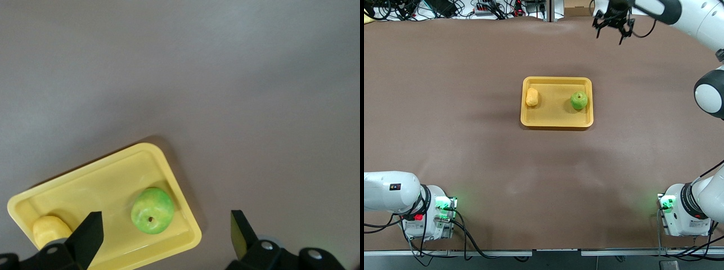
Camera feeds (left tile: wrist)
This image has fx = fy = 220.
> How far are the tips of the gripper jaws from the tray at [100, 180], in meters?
About 0.315 meters.
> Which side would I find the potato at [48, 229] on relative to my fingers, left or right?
Left.
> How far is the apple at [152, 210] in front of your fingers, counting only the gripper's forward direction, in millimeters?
About 215 millimeters.
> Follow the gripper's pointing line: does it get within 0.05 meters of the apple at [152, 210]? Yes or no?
No.
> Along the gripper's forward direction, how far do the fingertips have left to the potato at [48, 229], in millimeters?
About 241 millimeters.
